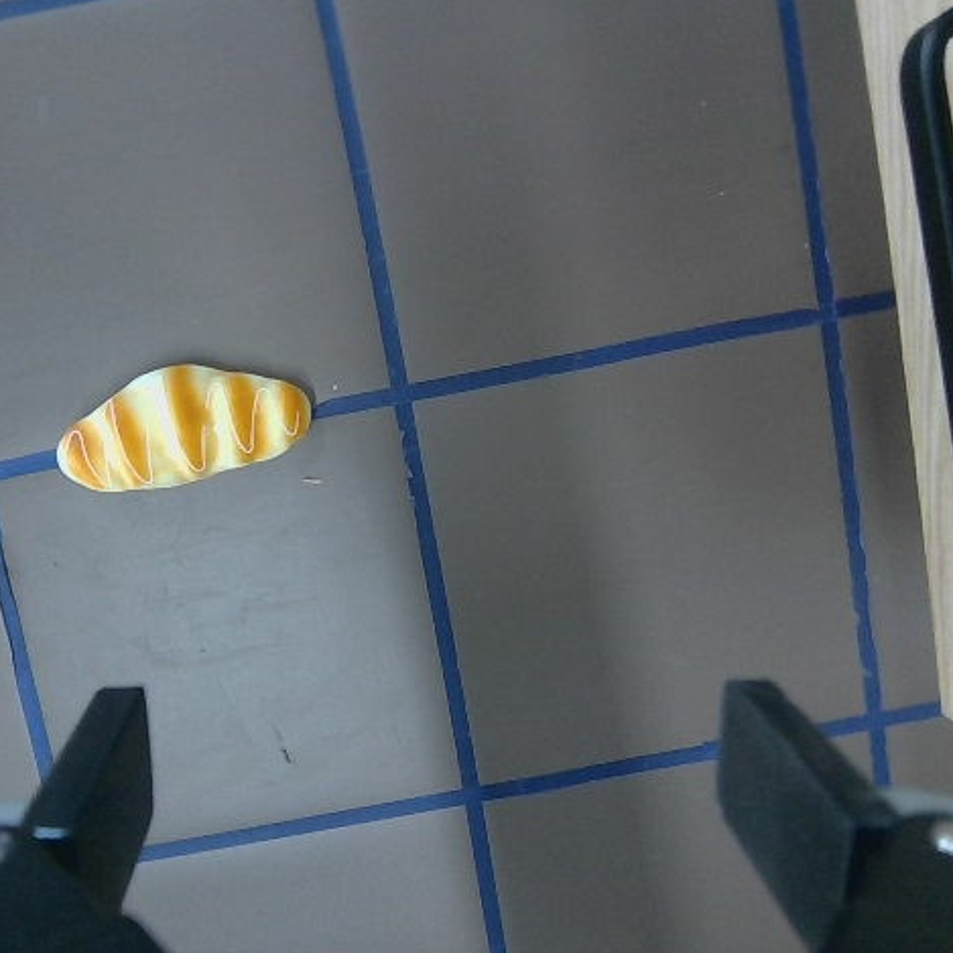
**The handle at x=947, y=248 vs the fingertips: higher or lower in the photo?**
Higher.

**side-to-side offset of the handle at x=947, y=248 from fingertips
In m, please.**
Right 0.171 m.

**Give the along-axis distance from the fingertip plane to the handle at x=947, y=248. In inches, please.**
Roughly 6.6 in.

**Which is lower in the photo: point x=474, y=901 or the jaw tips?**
Point x=474, y=901.

